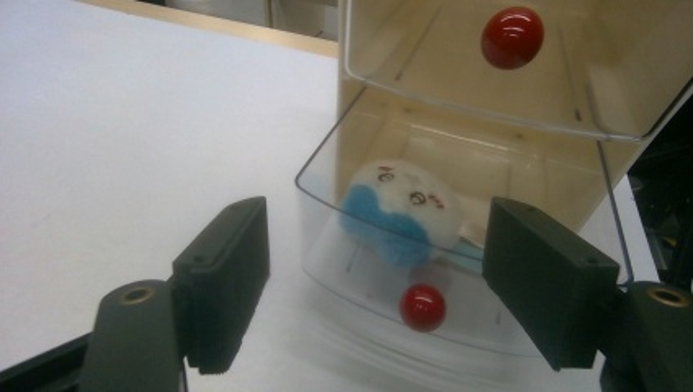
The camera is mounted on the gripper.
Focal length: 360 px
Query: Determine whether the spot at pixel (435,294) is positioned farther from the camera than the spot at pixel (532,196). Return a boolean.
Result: false
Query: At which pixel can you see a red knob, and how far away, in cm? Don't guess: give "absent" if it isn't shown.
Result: (512,38), 10.2 cm
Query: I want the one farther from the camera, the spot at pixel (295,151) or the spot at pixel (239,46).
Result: the spot at pixel (239,46)
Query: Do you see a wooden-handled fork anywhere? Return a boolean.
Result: false
